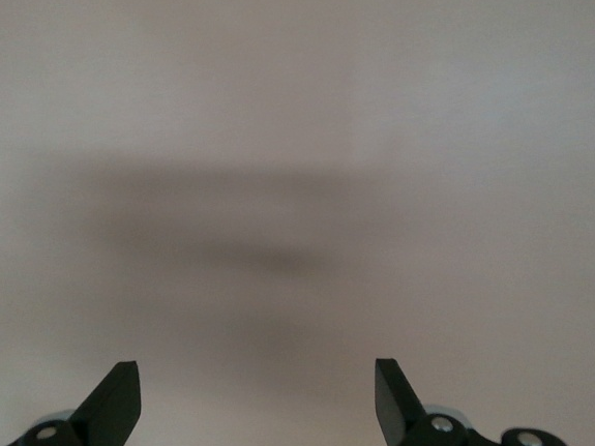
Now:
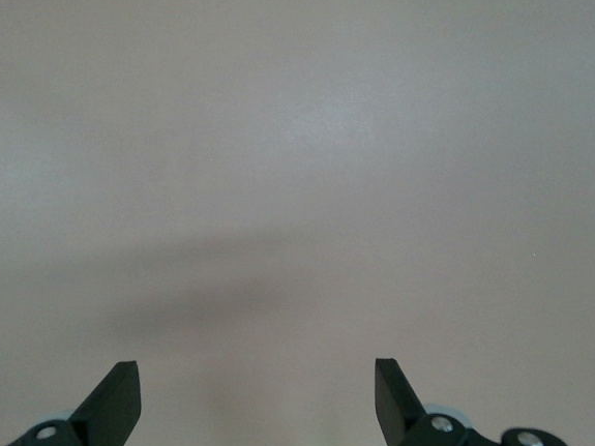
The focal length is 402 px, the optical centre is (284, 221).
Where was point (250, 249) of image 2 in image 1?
[442, 299]
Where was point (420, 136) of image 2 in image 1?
out of view
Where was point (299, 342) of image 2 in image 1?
hidden
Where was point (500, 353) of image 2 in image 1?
out of view
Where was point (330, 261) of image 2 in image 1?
[564, 347]
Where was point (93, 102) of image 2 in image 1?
[269, 49]
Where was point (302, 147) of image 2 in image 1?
[574, 168]
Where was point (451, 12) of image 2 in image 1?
out of view
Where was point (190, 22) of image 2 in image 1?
out of view
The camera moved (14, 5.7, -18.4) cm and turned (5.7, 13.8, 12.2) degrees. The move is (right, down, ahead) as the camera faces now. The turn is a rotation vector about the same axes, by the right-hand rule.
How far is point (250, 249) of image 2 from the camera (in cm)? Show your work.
Same point in image 1: (442, 299)
Lens distortion: small
With the camera's turn undone = (442, 299) rotated by (-5.7, -13.8, -12.2) degrees = (357, 311)
Parallax in x = 357 - 250 = 107 px
Pixels from centre = 357 - 284 = 73 px
Depth = (focal length · move right - pixels from centre · move ahead) / parallax = (402 · 14 - 73 · (-18.4)) / 107 = (5628 - (-1343.2)) / 107 = 6971.2 / 107 = 65.2 cm
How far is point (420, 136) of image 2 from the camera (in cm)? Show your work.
Same point in image 1: out of view, so can't triangulate
Depth ≈ 62.3 cm
